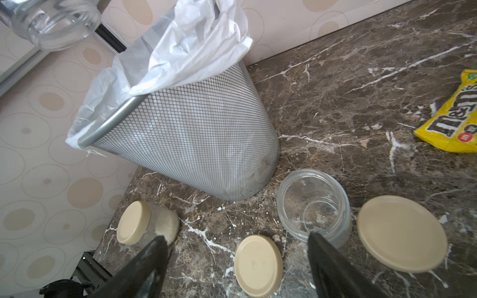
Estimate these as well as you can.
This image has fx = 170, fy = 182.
Toward which side of the frame must the jar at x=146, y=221 be moved to get to the beige lid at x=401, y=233? Say left or right. -> Right.
Hey, can you tell me whether the jar is closer to the camera or farther from it than the beige lid? -> Farther.
